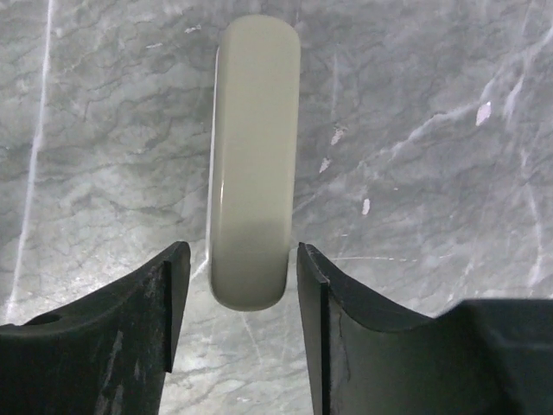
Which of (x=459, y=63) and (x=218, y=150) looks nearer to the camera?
(x=218, y=150)

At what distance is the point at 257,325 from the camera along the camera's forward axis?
0.199m

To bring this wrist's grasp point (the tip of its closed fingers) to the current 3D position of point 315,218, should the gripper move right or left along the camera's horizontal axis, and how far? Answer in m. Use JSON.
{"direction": "right", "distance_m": 0.033}

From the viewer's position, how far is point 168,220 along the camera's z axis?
17.4 cm

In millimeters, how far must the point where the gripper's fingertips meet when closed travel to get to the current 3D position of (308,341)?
48

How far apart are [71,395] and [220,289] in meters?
0.074

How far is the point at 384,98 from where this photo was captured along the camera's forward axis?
181mm

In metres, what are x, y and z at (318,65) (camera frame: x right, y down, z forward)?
(0.019, -0.064, 0.170)

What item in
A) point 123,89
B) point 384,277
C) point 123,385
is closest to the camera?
point 123,385

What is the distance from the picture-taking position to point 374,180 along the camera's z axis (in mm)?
191

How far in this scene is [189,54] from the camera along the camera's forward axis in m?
0.157

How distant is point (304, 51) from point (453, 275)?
0.484 feet

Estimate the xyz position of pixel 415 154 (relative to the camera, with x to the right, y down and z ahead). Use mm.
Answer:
(69, -27, 192)

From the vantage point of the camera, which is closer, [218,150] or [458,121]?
[218,150]

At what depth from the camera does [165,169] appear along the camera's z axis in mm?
167

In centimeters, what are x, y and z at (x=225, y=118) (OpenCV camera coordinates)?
(-1.7, -3.0, 12.6)

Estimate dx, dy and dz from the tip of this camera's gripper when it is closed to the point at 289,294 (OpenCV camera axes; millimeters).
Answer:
(20, 28, 49)

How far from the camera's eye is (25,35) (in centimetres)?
14.2

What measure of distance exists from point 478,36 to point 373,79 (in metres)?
0.056

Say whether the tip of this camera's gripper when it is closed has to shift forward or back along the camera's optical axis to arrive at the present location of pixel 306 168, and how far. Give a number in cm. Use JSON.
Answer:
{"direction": "forward", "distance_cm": 3.3}

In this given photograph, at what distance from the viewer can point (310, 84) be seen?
17.1 centimetres

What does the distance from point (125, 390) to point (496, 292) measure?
0.221m

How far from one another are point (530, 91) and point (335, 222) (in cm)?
12.1

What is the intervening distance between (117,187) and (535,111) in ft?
0.699

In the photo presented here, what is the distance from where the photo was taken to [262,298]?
13.3cm

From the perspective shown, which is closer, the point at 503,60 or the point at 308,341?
the point at 308,341

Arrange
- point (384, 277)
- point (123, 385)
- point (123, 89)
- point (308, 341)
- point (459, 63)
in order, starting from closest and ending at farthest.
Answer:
1. point (123, 385)
2. point (308, 341)
3. point (123, 89)
4. point (459, 63)
5. point (384, 277)
